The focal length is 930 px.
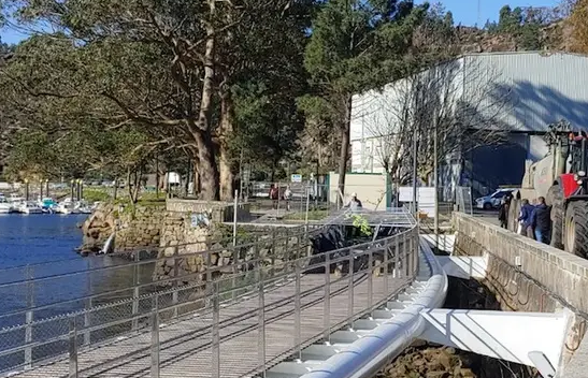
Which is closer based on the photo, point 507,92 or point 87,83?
point 87,83

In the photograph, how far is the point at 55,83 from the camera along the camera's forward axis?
3663 centimetres

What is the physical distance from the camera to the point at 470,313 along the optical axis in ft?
42.6

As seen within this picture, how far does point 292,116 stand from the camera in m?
50.9

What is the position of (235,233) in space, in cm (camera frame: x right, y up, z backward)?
(-220, -169, -3521)

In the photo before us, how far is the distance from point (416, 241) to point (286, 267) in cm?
427

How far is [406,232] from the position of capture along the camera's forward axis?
16.8 metres

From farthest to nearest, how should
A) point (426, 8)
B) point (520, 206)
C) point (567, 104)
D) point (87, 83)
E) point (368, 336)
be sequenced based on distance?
1. point (567, 104)
2. point (426, 8)
3. point (87, 83)
4. point (520, 206)
5. point (368, 336)

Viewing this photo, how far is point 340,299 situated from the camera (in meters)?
13.6

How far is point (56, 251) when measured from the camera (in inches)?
2154

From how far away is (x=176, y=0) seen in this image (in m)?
35.7

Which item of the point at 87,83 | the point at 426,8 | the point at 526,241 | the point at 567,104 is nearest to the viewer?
the point at 526,241

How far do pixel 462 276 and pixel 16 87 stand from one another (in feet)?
75.4

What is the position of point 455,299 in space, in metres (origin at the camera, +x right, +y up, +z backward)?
(3.61, -2.47, -20.83)

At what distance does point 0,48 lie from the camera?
41494mm

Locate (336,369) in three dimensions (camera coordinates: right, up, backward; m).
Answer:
(0.43, -1.82, -9.34)

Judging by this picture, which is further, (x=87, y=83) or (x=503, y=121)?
(x=503, y=121)

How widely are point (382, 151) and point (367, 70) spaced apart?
32.1ft

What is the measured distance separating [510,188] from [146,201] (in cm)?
3008

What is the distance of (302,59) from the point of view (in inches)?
1755

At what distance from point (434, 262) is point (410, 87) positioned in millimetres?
28934

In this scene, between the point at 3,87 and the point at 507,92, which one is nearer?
the point at 3,87

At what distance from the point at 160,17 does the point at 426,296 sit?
79.9ft
